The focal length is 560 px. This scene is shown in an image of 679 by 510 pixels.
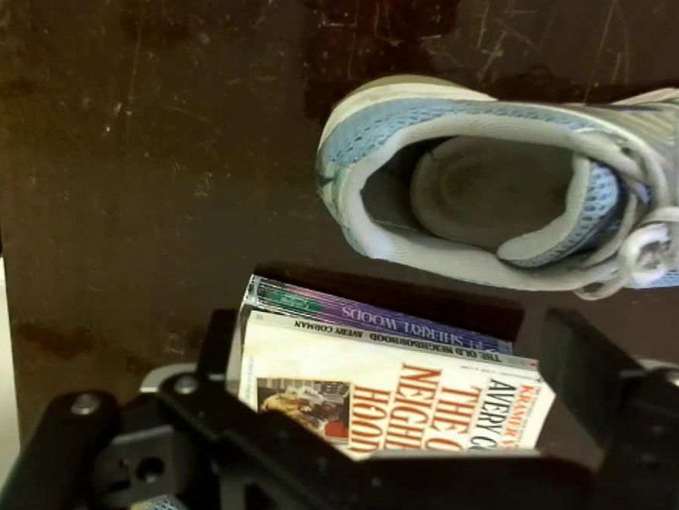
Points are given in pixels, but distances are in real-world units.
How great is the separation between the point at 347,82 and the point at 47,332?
0.894ft

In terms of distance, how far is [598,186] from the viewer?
0.205m

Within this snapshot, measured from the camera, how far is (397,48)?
0.295 meters

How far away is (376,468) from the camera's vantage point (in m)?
0.084

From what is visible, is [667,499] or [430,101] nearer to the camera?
[667,499]

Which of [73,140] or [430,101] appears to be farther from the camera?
[73,140]

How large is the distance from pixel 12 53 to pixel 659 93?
34.3 cm

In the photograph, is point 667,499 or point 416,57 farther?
point 416,57

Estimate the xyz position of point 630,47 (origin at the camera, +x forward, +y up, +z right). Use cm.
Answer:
(29.1, 10.2, 14.2)

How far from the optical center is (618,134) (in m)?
0.218

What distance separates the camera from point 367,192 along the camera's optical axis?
0.274m

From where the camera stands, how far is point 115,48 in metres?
0.301

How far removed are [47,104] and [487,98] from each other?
24.5 cm

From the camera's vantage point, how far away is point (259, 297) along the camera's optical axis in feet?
1.095

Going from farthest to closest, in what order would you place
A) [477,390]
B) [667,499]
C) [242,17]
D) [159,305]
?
[159,305]
[477,390]
[242,17]
[667,499]

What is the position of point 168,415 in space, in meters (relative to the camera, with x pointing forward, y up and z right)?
(0.107, -0.031, -0.034)

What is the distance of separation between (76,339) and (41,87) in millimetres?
175

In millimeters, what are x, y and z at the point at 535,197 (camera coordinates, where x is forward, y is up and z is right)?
(274, 27, 91)

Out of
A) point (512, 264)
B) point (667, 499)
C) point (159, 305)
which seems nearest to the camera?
point (667, 499)

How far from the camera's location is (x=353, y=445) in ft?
1.131

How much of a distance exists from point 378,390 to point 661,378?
21.6 cm

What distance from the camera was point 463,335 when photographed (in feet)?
1.152

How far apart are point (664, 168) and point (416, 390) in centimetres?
17.2
